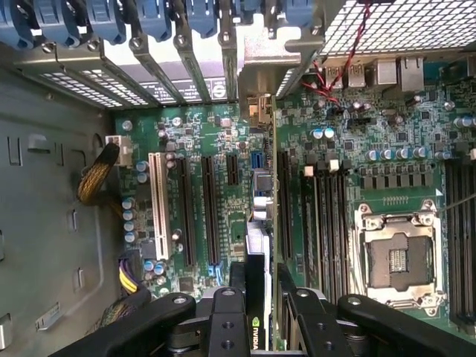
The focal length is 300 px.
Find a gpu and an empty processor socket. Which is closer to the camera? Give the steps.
Gpu: at (256, 245), depth ≈ 14.0 cm
Empty processor socket: at (394, 256), depth ≈ 24.8 cm
Compare the depths: 14.0 < 24.8
Answer: gpu
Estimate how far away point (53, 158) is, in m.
0.17
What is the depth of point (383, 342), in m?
0.09
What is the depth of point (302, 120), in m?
0.24
